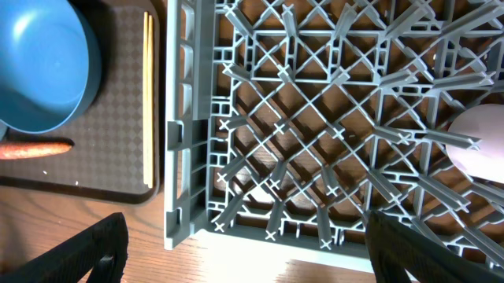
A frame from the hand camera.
Does the end effector need a leftward or rightward shift to align with the blue dish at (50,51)?
left
Project the fingertip-to-blue dish vector onto the approach axis: how long is it? [inches] Digits only.
13.0
